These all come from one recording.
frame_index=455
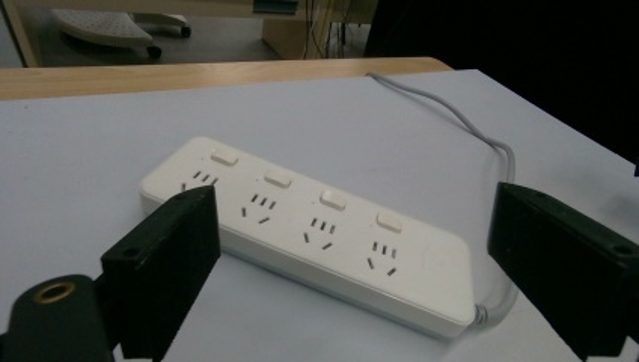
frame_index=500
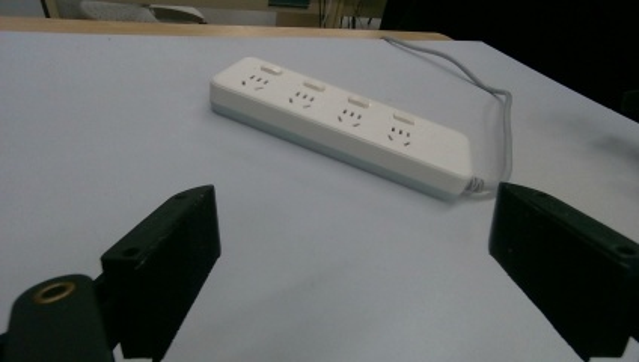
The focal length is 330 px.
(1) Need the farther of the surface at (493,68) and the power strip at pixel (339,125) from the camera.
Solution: the surface at (493,68)
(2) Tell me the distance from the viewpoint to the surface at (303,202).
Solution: ~22.2 centimeters
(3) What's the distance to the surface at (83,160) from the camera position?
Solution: ~20.7 centimeters
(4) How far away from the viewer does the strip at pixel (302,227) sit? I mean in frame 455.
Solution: ~20.7 centimeters
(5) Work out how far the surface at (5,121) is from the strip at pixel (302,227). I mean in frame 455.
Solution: ~24.9 centimeters
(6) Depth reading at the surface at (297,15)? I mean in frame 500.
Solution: ~186.7 centimeters
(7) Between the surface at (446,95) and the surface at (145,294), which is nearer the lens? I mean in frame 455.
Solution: the surface at (145,294)
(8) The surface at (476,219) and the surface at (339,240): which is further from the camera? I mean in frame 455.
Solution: the surface at (476,219)
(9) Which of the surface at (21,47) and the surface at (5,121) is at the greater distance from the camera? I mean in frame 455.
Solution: the surface at (21,47)
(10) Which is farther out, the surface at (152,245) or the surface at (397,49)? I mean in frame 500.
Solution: the surface at (397,49)
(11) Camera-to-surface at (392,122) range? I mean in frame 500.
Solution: ~27.3 centimeters
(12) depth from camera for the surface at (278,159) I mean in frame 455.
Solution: ~29.5 centimeters
